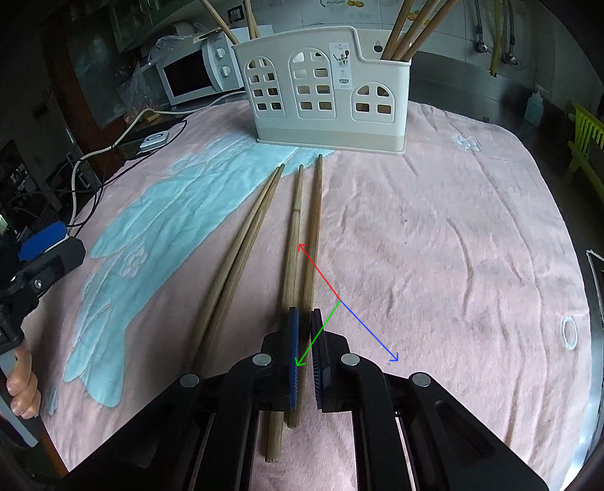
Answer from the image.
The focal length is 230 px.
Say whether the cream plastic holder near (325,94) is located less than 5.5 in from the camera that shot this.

nope

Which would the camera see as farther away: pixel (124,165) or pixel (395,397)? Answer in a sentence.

It would be pixel (124,165).

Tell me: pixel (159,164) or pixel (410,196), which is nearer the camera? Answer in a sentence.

Pixel (410,196) is closer to the camera.

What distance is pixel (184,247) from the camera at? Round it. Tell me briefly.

About 7 in.

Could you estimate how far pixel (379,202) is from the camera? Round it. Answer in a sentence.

That's 7 in.

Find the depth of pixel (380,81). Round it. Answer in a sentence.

Pixel (380,81) sits about 7 in away.

